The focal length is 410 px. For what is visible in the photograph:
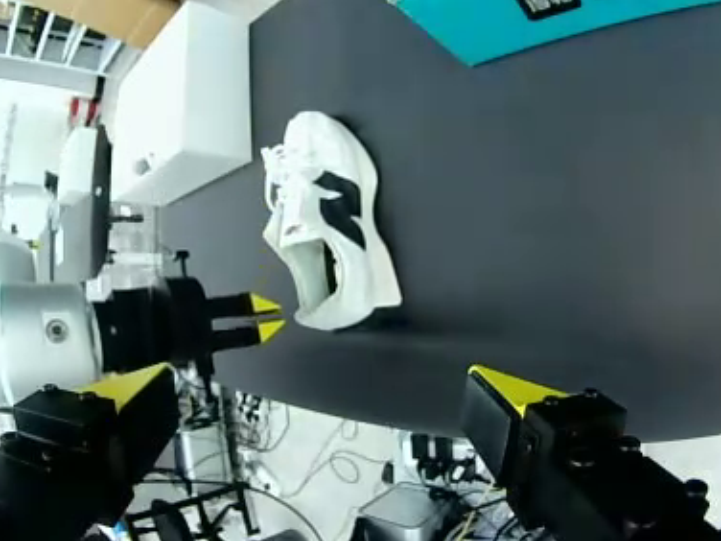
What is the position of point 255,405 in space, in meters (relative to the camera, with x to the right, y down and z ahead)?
(-0.504, 0.681, 1.896)

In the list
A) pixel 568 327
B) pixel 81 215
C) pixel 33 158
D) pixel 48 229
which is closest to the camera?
pixel 568 327

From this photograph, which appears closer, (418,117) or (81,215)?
(418,117)

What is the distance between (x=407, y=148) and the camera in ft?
1.533

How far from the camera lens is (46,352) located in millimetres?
218

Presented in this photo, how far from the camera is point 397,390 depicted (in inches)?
19.06

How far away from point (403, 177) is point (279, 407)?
1.600m

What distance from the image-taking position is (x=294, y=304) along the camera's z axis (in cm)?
59.8

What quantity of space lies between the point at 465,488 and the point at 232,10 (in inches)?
111.31

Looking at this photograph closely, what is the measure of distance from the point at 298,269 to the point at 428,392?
21.2cm

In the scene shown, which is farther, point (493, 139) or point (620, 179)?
point (493, 139)

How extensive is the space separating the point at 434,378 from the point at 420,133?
0.934 ft

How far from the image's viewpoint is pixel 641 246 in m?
0.308

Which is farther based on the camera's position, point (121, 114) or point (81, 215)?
point (81, 215)

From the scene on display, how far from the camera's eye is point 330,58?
1.774ft

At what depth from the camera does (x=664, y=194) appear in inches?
11.44

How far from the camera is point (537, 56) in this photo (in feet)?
1.168

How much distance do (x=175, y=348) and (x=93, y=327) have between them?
6.9cm

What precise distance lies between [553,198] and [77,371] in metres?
0.436

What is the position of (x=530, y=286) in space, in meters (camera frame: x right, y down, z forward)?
(0.169, 0.019, 0.381)

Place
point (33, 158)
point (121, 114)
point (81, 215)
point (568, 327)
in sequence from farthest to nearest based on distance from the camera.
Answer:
point (33, 158) → point (81, 215) → point (121, 114) → point (568, 327)

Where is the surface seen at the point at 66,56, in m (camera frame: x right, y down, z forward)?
(-3.719, -2.657, 3.616)

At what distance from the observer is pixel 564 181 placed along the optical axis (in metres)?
0.353
